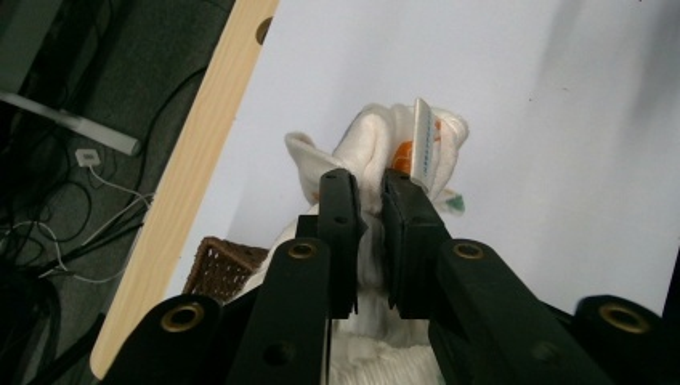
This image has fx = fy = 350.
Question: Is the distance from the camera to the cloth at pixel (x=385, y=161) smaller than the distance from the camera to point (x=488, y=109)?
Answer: yes

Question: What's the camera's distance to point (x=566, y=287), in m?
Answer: 0.322 m

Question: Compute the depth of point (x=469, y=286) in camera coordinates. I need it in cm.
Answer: 6.4 cm

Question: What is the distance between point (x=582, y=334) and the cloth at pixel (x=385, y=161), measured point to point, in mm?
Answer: 86 mm

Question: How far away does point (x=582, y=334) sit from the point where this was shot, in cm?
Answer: 6.1 cm

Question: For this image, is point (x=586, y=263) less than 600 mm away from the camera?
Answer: yes

